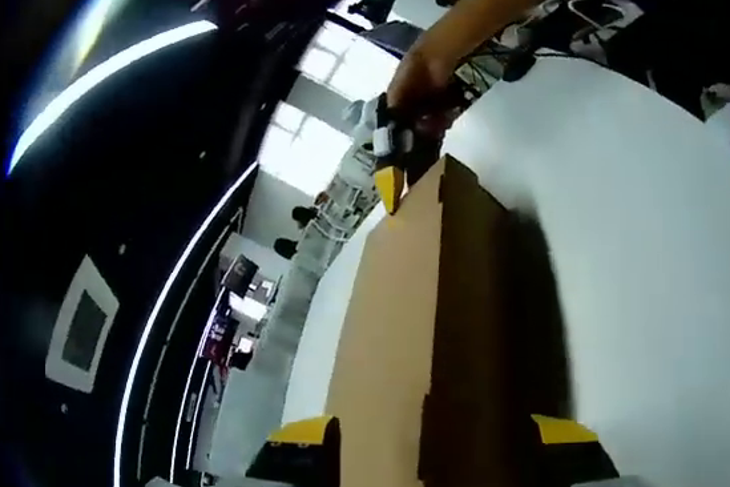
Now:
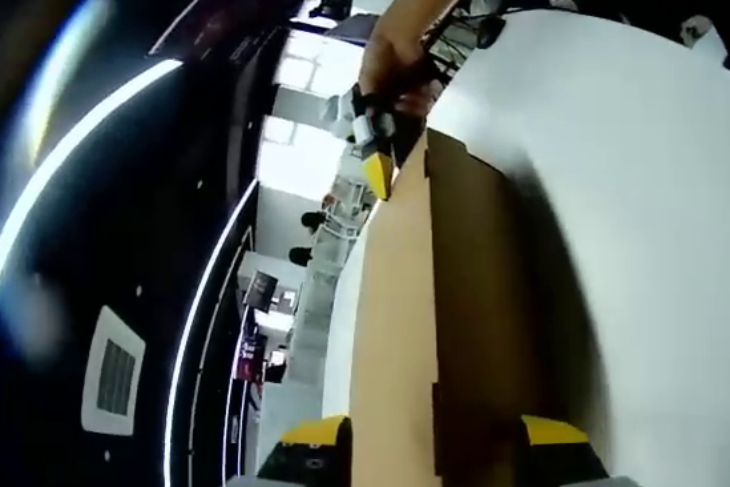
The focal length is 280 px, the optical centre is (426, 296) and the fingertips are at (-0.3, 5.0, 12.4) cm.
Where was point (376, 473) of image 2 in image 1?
[358, 473]
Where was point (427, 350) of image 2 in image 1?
[422, 364]
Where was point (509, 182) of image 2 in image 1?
[510, 218]
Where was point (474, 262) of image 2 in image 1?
[469, 291]
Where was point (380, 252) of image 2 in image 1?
[379, 263]
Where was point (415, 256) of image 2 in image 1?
[417, 278]
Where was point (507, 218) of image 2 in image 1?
[504, 251]
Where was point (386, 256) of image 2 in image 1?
[385, 268]
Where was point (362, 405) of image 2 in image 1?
[345, 405]
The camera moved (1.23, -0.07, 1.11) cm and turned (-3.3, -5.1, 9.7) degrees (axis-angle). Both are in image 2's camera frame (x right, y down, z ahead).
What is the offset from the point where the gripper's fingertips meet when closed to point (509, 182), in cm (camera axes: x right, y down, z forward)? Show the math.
Match in image 1: (510, 218)
Lens distortion: too large to triangulate
Depth ≈ 25.4 cm
Right of the camera ≈ 8.3 cm
Down from the camera ≈ -11.3 cm
Offset = (right, down, depth) − fingertips = (8.3, -11.3, 25.4) − (-0.3, 5.0, 12.4) = (8.6, -16.3, 13.0) cm
Between the fingers? no
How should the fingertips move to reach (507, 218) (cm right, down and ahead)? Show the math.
Match in image 1: (504, 251)
Lens distortion: too large to triangulate
Depth ≈ 21.9 cm
Right of the camera ≈ 6.7 cm
Down from the camera ≈ -6.5 cm
Offset = (right, down, depth) − fingertips = (6.7, -6.5, 21.9) − (-0.3, 5.0, 12.4) = (7.0, -11.5, 9.5) cm
Between the fingers? no
